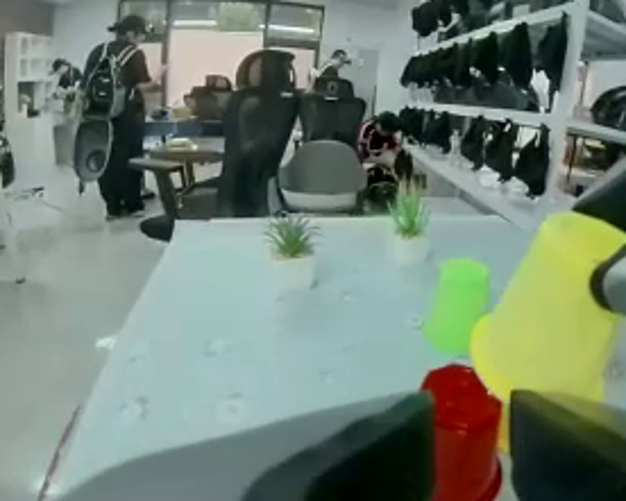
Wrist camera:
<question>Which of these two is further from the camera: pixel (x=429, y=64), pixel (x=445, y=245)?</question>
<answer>I'd go with pixel (x=429, y=64).</answer>
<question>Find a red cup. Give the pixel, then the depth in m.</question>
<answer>(x=459, y=443), 0.15m</answer>
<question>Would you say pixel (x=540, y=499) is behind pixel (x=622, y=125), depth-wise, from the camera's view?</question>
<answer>No</answer>
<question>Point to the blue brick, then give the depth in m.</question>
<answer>I don't see a blue brick.</answer>
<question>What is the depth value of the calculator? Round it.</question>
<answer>This image doesn't seem to have a calculator in it.</answer>
